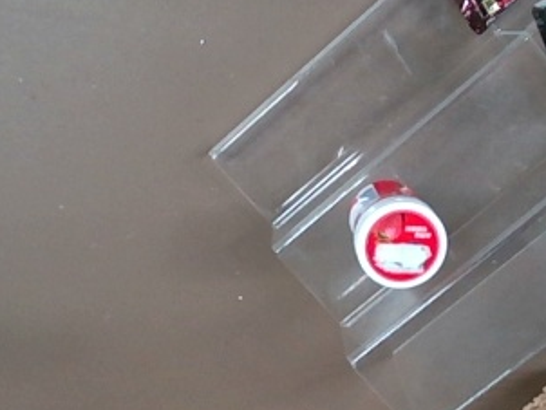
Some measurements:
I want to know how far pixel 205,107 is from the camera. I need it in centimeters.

57.3

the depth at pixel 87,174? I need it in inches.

23.2

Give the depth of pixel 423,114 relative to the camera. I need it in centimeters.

56.6

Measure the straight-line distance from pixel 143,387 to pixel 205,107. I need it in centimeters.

25.0

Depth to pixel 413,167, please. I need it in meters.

0.580

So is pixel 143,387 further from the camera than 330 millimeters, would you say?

Yep

